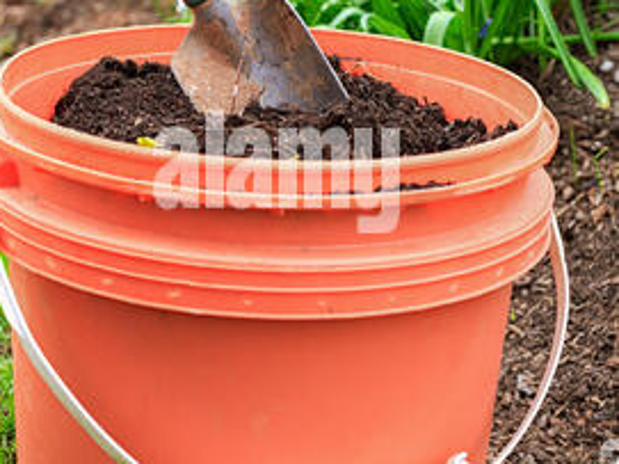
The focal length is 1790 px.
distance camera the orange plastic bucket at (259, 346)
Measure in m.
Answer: 0.890
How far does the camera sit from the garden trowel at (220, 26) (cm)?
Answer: 103.4
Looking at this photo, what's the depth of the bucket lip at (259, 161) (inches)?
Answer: 33.9
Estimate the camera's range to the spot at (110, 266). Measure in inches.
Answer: 34.8
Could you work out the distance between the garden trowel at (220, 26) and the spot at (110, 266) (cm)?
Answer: 20.7
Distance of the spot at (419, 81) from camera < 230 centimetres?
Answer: Yep
